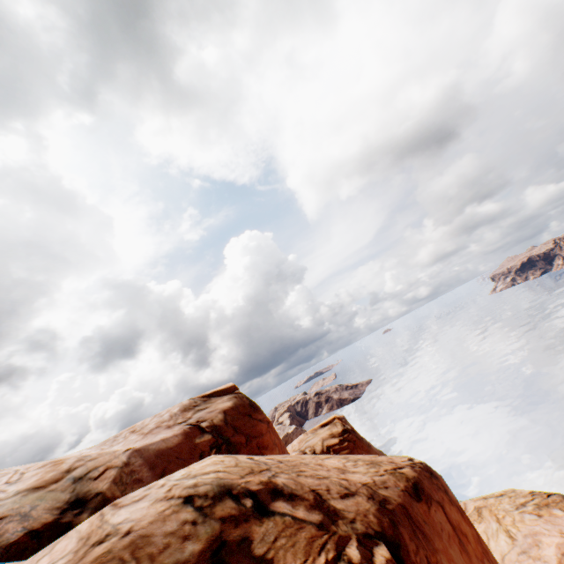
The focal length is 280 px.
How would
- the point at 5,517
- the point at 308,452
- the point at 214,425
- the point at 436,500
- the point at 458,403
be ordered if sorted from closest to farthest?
1. the point at 5,517
2. the point at 436,500
3. the point at 214,425
4. the point at 308,452
5. the point at 458,403

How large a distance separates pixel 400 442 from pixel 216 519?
7211cm

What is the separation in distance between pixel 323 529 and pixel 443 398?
83.8m

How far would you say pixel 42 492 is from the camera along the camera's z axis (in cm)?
827

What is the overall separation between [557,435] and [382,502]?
52.8 meters

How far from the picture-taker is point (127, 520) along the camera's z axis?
562 centimetres

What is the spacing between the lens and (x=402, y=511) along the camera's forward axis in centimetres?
759

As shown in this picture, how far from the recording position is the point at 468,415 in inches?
2346

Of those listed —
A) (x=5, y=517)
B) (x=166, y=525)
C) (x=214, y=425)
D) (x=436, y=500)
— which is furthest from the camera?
(x=214, y=425)

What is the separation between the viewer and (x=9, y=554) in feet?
20.1

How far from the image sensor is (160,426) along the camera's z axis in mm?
13641

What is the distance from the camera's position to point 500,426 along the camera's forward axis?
165 ft

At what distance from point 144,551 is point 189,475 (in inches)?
103

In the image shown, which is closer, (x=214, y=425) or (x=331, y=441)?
(x=214, y=425)

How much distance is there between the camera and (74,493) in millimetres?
8398

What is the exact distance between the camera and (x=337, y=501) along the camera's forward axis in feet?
23.4

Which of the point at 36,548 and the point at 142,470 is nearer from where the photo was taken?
the point at 36,548

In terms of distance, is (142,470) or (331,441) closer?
(142,470)

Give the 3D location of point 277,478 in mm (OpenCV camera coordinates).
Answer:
(-132, 5356, 7703)

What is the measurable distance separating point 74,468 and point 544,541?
19.0m

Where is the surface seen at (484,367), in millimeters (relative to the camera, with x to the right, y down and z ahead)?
(57285, 24087, 79875)

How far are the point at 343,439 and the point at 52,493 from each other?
26.7 m

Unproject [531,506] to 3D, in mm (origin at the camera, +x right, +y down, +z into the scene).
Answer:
(12597, 11308, 14219)
